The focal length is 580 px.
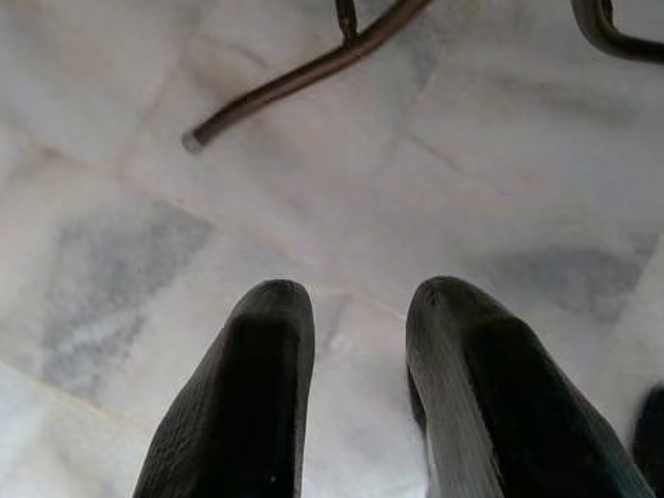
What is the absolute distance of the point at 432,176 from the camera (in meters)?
0.661

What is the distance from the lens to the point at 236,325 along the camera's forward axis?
80 mm

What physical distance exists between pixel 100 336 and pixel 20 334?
0.092m

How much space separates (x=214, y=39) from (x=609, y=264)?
1.729 ft

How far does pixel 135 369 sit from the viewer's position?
636mm

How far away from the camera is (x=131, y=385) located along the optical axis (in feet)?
2.080

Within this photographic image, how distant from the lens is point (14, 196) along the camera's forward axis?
26.37 inches

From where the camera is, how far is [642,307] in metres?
0.640

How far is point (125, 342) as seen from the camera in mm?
640

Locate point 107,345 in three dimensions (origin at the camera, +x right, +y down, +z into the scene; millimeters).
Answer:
(-252, 108, 640)

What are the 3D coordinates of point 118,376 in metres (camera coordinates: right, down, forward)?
(-0.238, 0.142, 0.635)

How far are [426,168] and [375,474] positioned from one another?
34.1 cm

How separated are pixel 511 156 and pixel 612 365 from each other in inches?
10.02

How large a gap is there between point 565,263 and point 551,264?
0.016 meters

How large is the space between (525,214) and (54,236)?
0.537m

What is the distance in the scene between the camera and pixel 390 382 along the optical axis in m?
0.628

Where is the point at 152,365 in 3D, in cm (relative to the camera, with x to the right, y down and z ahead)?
(-19.9, 13.0, 63.6)

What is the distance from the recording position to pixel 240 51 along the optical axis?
2.256 ft
